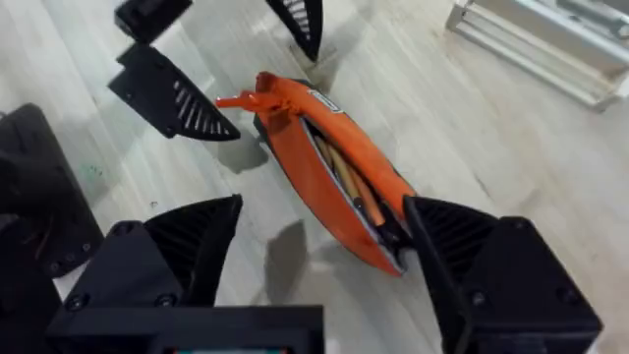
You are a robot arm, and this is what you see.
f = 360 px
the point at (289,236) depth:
15.2 inches
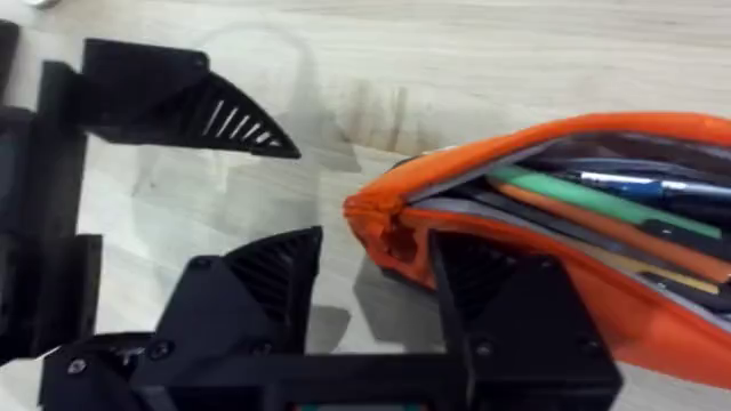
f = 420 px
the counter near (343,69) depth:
12.2 inches
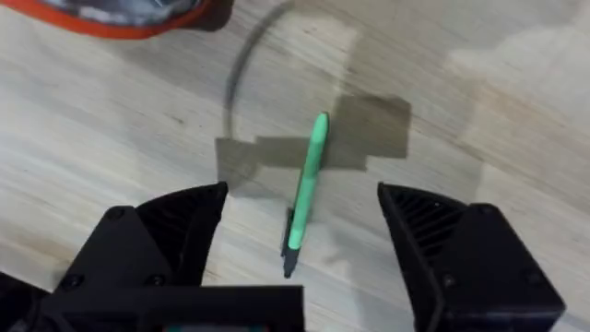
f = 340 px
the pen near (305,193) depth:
9.9 inches
